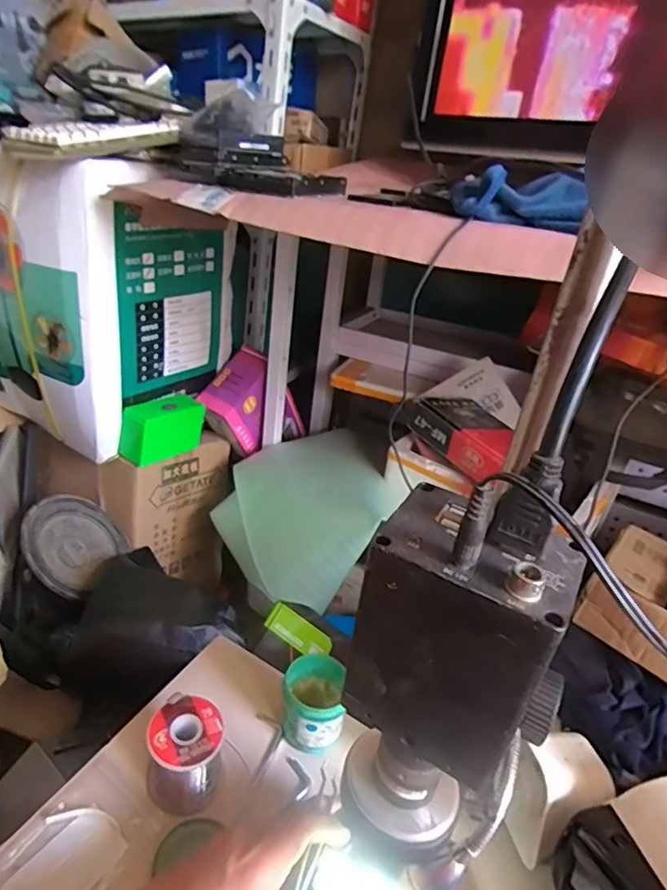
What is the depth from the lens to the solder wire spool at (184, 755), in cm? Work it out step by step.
Edge pixels: (188, 694), (177, 816)
True span across the line of sight: about 10.5 cm
Span in pixels = sqrt((188 - 177)^2 + (816 - 694)^2) = 122 px
Focal length: about 530 px
Distance from the camera = focal length * true span / span in pixels = 530 * 10.5 / 122 = 45.6 cm
